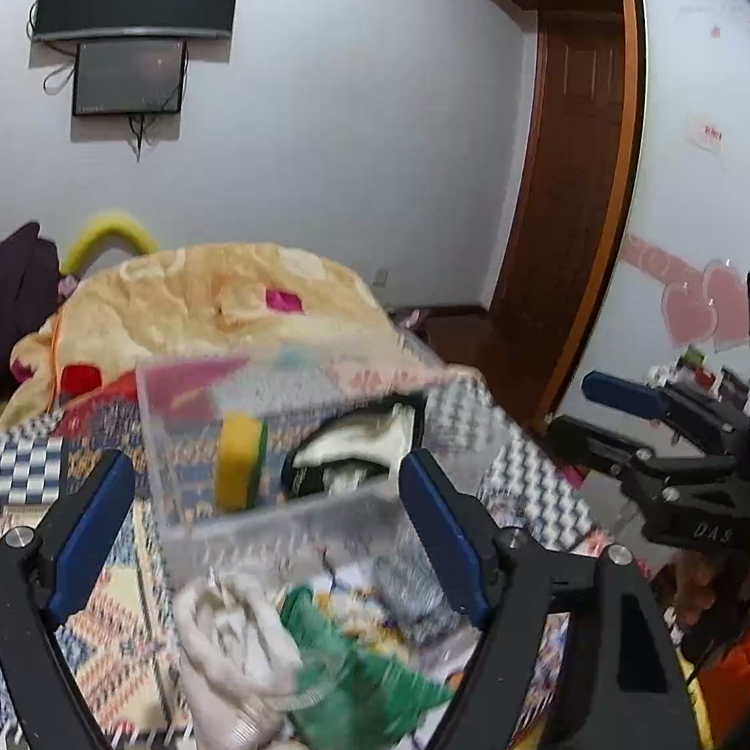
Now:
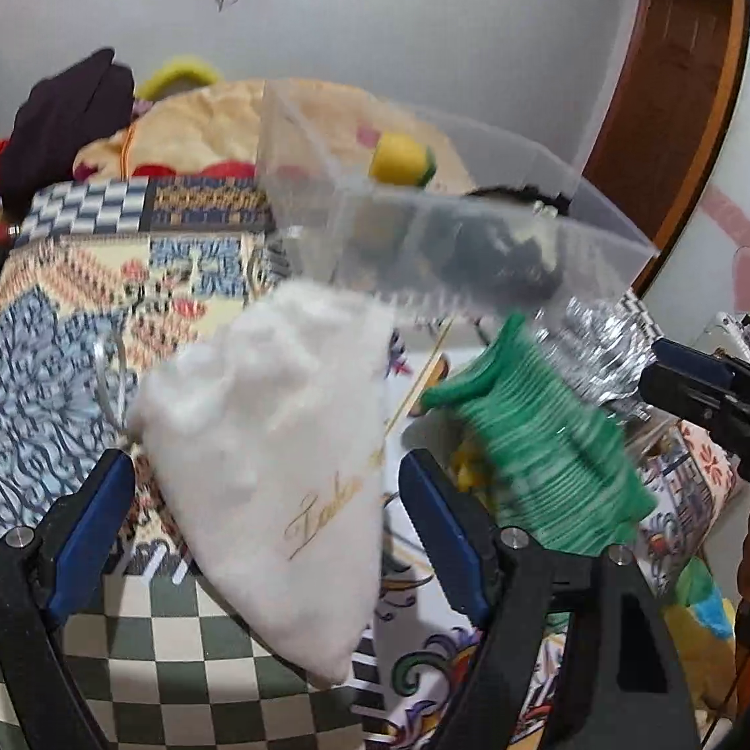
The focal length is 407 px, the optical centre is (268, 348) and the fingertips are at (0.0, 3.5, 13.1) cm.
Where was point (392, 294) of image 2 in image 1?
[248, 546]
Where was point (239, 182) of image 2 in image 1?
[133, 438]
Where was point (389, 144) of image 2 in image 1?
[228, 440]
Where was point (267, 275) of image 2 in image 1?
[152, 542]
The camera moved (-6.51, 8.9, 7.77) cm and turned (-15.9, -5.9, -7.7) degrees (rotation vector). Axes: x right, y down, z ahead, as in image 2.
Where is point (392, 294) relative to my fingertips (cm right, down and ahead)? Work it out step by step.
In image 1: (248, 546)
Lens distortion: too large to triangulate
Depth by eye: about 17.8 cm
Right of the camera: about 5.6 cm
Down from the camera: about -2.4 cm
From the fingertips = (right, down, depth) - fingertips = (5.6, -2.4, 17.8) - (0.0, 3.5, 13.1) = (5.6, -5.9, 4.7) cm
Between the fingers? no
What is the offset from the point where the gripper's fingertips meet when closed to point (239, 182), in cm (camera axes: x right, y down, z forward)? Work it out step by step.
In image 1: (133, 438)
Lens distortion: too large to triangulate
Depth by eye: about 28.0 cm
Right of the camera: about -2.1 cm
Down from the camera: about -12.1 cm
From the fingertips = (right, down, depth) - fingertips = (-2.1, -12.1, 28.0) - (0.0, 3.5, 13.1) = (-2.1, -15.6, 14.9) cm
Between the fingers? no
